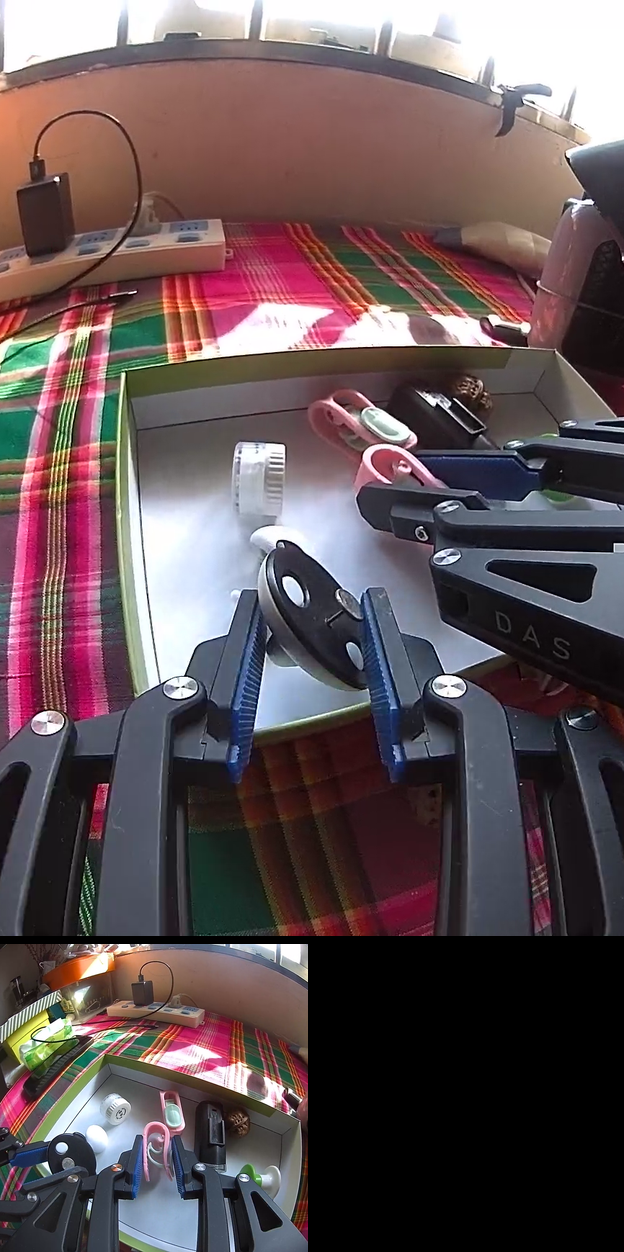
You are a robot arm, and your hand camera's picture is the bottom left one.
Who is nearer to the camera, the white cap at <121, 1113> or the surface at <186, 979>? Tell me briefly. Should be the white cap at <121, 1113>.
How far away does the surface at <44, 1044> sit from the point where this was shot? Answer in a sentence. The surface at <44, 1044> sits about 22.9 centimetres away.
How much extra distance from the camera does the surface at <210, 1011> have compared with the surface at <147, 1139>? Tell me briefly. Around 23.2 centimetres, I think.
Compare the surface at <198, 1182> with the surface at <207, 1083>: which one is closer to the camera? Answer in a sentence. It's the surface at <198, 1182>.
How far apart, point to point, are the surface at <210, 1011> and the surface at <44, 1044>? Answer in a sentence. I'd say 43.0 centimetres.
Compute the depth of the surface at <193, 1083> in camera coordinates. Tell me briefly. Approximately 13.8 centimetres.
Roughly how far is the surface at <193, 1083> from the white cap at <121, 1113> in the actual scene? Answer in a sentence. I get 7.7 centimetres.
